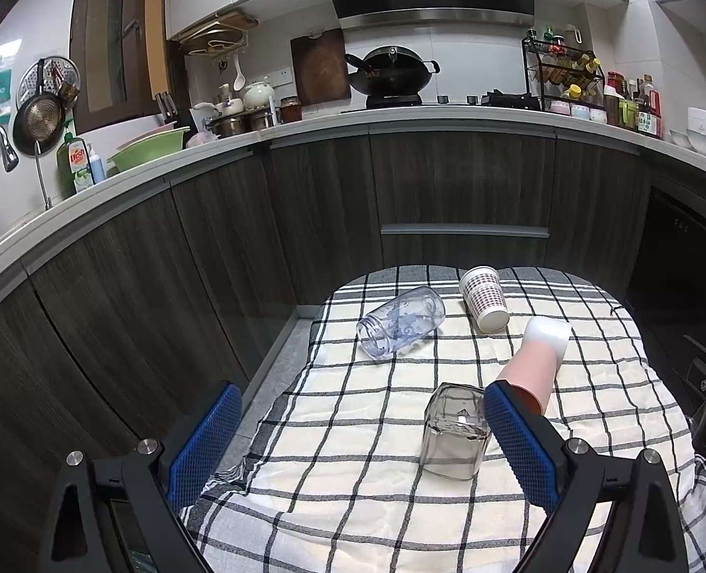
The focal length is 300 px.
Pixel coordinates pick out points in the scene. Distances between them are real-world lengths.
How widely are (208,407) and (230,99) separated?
1.62 m

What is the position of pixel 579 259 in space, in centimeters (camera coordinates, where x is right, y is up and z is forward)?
(81.9, 10.6, 87.6)

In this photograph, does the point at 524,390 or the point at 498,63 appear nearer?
the point at 524,390

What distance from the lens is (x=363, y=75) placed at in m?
0.88

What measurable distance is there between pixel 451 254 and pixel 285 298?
2.167ft

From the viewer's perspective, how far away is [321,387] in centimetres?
39.4

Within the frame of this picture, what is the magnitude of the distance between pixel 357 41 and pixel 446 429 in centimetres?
158.7

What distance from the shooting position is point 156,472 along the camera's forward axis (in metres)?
0.06

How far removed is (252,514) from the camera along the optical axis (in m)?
0.23

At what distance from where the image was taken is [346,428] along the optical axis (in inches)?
13.07

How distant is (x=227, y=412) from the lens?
90 millimetres

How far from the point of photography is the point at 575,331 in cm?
39.8

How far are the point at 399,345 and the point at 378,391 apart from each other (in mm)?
73

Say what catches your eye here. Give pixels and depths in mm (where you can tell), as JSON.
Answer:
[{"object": "white cup", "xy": [546, 332], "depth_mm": 333}, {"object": "checked cloth", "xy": [366, 482], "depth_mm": 268}, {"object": "clear square glass", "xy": [453, 431]}, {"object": "clear jar", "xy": [401, 321]}, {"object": "patterned paper cup", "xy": [484, 299], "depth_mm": 429}, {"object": "pink cup", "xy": [534, 373], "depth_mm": 276}]

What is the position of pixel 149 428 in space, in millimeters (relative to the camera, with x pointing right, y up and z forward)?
(-461, -312, 509)

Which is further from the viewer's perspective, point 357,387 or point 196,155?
point 196,155

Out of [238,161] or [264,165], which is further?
[264,165]

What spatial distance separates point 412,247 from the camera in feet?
3.38
